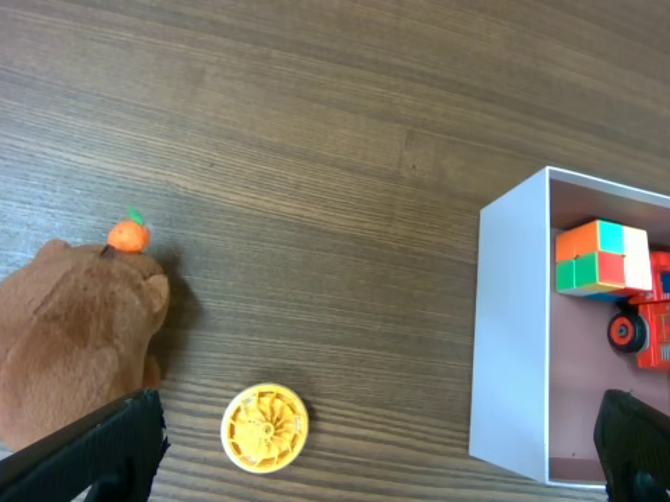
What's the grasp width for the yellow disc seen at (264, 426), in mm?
51
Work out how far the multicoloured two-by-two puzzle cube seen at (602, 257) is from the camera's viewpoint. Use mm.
335
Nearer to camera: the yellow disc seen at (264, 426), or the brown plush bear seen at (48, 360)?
brown plush bear
